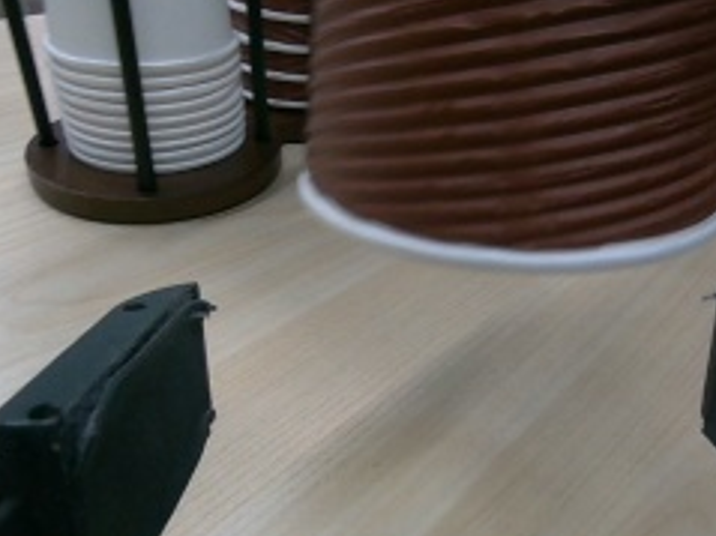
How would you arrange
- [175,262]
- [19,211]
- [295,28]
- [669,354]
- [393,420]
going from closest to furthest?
[393,420], [669,354], [175,262], [19,211], [295,28]

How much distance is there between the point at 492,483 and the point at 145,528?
0.102m

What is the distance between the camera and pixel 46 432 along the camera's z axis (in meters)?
0.063

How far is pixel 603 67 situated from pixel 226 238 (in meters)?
0.184

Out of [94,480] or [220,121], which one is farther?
[220,121]

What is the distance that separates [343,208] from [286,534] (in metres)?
0.079

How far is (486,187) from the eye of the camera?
0.097 meters

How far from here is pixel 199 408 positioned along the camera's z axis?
0.307 feet

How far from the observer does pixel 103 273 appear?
229 millimetres

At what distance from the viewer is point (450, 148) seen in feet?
0.319

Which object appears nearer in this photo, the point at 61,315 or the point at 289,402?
the point at 289,402

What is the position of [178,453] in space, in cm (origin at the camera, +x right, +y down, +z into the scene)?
(-2.3, 2.4, 8.7)

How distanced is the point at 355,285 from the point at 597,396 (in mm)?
89

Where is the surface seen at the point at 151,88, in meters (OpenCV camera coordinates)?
(-0.076, -0.067, 0.246)

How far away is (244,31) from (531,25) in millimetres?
232

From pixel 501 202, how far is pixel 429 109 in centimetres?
1.8

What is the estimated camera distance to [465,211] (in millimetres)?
100

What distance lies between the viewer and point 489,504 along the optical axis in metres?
0.154

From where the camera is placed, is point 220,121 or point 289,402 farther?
point 220,121

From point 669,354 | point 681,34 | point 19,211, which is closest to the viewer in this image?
point 681,34

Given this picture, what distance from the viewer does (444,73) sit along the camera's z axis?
9.3 cm

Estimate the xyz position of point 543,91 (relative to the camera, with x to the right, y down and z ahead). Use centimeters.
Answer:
(2.6, -2.5, 9.0)

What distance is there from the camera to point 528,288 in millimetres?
229
